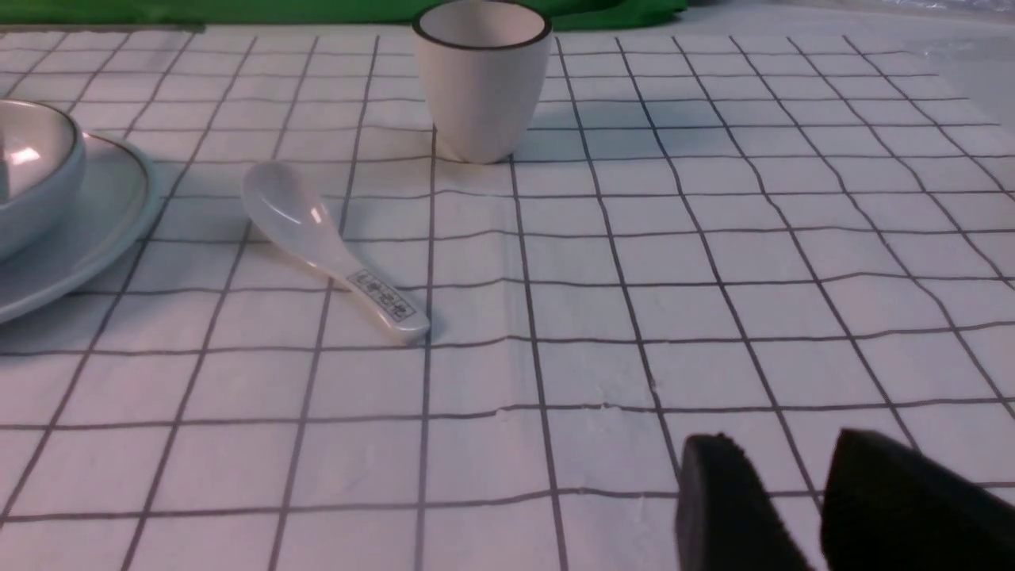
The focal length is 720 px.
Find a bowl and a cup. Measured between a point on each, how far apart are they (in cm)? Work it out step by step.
Bowl: at (40, 132), depth ≈ 37.3 cm
Cup: at (484, 72), depth ≈ 38.3 cm
Difference across the image ≈ 23.2 cm
Depth difference = 38.3 − 37.3 = 1.0 cm
Total distance = √(difference across the image² + depth difference²) = √(23.2² + 1.0²) = 23.2 cm
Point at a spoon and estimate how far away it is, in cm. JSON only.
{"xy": [287, 211], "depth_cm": 36.7}
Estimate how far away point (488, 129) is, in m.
0.414
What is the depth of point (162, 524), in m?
0.250
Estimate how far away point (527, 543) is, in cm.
24.8
